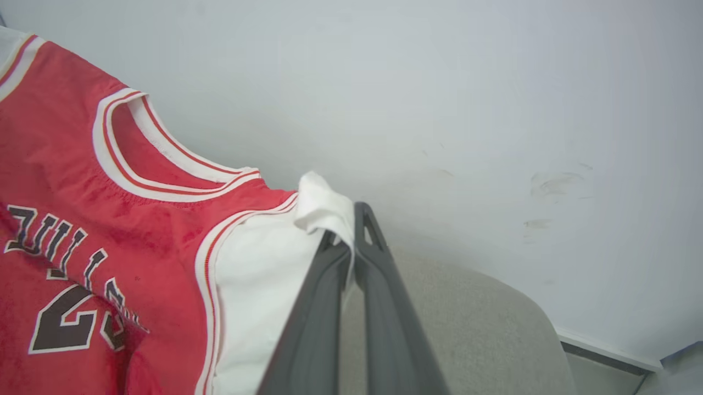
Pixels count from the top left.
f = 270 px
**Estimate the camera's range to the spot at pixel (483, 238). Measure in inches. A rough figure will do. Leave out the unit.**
23

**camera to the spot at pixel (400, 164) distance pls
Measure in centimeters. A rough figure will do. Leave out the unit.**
56

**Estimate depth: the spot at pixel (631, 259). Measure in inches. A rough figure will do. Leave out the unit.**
20

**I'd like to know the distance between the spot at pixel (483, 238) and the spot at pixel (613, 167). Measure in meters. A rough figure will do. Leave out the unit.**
0.26

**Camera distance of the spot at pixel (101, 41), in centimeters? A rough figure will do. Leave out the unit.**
62

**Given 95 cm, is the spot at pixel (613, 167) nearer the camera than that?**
Yes.

